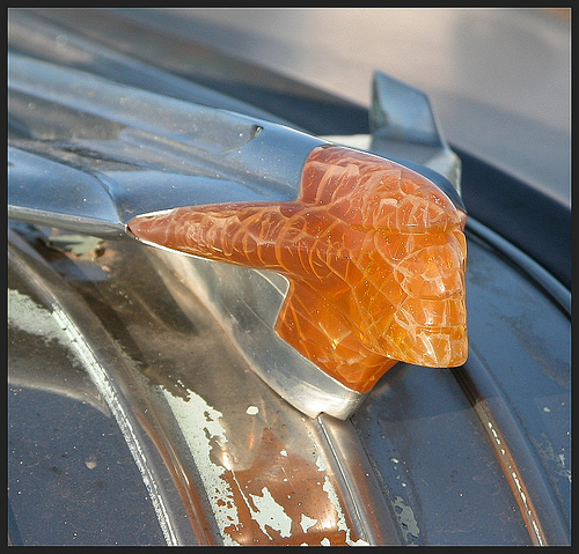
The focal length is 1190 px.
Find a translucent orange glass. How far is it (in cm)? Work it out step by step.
Position in the image: (346, 263)
Endpoints: (133, 219), (464, 307)
Size in pixels = √((464 − 133)² + (307 − 219)²) = 342 px
Physical size ≈ 12.0 cm
Depth = focal length × physical size / size in pixels = 1190 × 12.0 / 342 = 41.8 cm
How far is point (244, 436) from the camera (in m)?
0.455
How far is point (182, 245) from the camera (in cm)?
43.6
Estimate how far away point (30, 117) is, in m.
0.598
